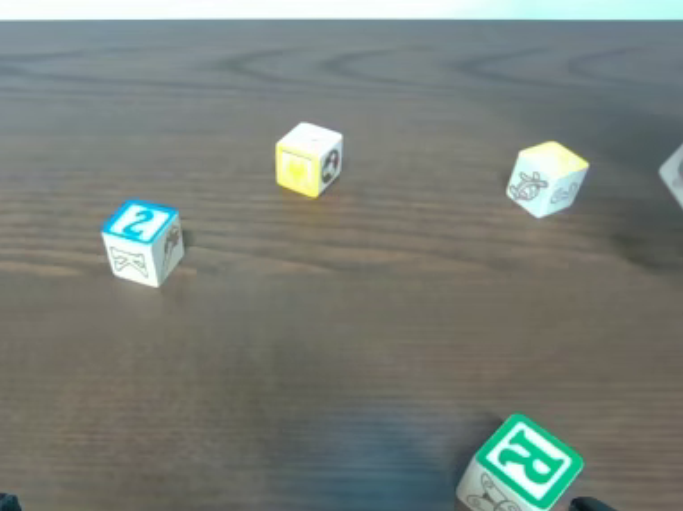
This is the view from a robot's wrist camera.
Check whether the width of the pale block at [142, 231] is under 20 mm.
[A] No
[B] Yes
A
